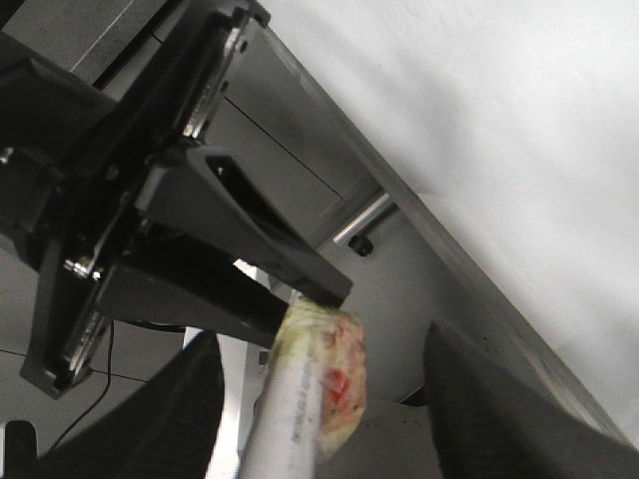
The camera sees the spot at pixel (88, 135) at a depth of 145 mm.
The camera sees the spot at pixel (187, 144) at a depth of 153 mm.
The camera sees the spot at pixel (619, 149) at a depth of 166 mm.
The camera sees the spot at pixel (554, 45) at a depth of 176 mm.
The camera sees the spot at pixel (361, 338) at a depth of 140 mm.
